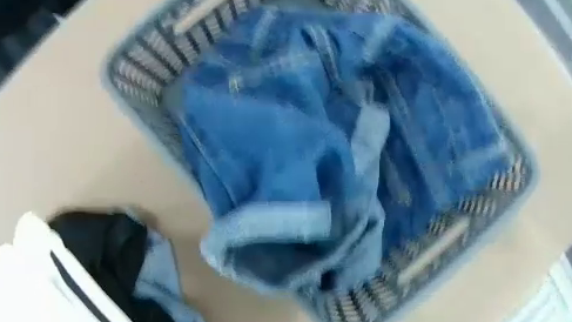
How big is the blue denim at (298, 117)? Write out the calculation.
True size ≈ 26.2 cm
Opposite edges: (230, 30), (398, 244)
Apparent size = √((398 - 230)² + (244 - 30)²) = 272 px
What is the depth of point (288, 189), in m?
0.244
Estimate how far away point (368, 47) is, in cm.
29.8
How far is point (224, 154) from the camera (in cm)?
30.6
